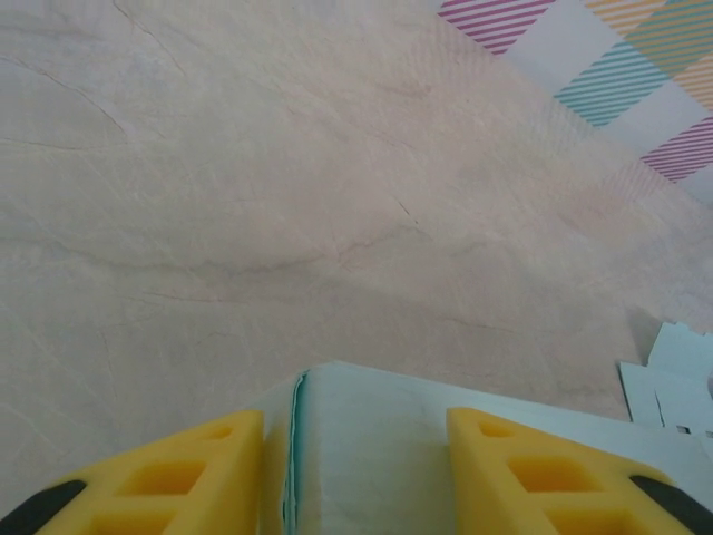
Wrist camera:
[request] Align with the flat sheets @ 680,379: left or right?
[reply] right
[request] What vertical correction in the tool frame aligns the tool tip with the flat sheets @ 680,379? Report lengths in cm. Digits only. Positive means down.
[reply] +17.3
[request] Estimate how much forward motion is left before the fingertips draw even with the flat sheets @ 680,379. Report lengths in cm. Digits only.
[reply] 22.0
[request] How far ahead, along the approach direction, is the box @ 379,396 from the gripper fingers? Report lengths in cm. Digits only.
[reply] 0.8
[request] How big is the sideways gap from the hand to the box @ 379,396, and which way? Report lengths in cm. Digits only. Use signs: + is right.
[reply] +0.6
